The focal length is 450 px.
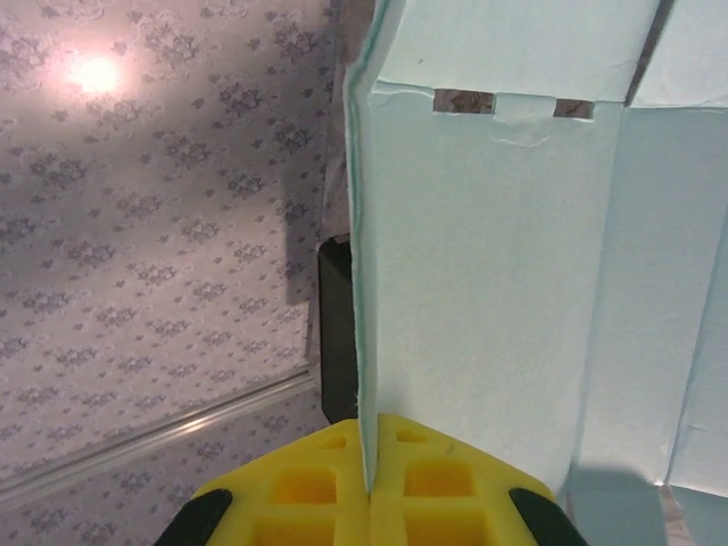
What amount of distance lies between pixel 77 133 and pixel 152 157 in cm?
7.4

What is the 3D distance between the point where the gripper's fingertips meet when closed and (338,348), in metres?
0.439

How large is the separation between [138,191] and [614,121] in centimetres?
51.3

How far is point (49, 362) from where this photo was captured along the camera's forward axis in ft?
2.009

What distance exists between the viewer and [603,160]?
0.134m

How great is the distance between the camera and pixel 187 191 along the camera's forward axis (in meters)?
0.545

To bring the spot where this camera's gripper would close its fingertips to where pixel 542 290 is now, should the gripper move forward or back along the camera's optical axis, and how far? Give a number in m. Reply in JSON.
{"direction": "forward", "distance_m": 0.045}

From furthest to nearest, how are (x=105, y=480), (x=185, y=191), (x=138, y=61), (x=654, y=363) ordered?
1. (x=105, y=480)
2. (x=185, y=191)
3. (x=138, y=61)
4. (x=654, y=363)

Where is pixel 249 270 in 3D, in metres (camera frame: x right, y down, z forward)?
(-0.179, -0.005, 0.685)

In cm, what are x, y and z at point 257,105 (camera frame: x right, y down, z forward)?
(-12.5, -19.6, 51.4)

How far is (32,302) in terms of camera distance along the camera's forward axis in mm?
539

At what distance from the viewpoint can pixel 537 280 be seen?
13.7 centimetres

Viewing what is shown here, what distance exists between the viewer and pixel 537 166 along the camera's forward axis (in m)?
0.127

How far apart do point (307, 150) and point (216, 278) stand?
0.770 ft

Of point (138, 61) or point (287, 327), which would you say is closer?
point (138, 61)

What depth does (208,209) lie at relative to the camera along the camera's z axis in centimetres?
57.7

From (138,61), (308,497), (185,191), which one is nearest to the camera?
(308,497)

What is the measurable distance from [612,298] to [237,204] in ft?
1.713

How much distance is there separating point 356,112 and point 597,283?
0.365 ft

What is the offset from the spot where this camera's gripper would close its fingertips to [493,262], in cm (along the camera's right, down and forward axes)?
(3.6, -3.9, 3.5)

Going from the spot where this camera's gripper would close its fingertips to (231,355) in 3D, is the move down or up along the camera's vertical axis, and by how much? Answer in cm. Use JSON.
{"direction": "down", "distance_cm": 11.3}

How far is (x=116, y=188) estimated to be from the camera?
498mm

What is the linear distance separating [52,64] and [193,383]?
56.7 cm

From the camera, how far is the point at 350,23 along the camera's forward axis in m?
0.442

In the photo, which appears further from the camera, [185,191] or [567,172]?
[185,191]

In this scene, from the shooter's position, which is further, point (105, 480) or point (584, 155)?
point (105, 480)

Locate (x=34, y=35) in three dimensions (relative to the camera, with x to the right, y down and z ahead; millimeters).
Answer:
(-283, -204, 377)
